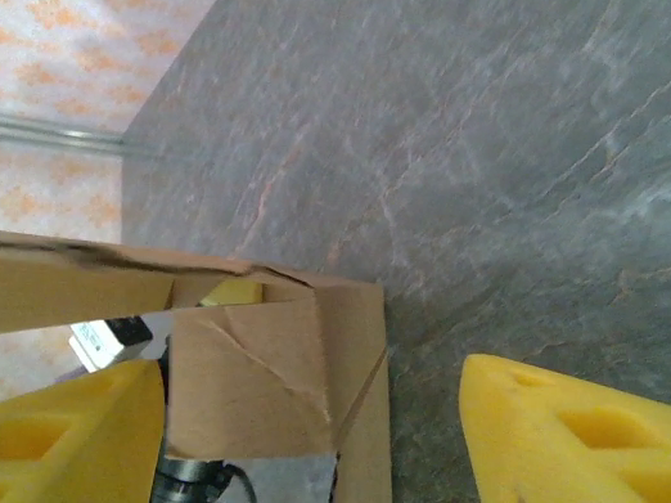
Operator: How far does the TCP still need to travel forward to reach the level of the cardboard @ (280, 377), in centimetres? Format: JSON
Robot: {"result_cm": 2.2}
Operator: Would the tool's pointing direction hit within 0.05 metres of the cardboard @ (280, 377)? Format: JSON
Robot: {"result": true}
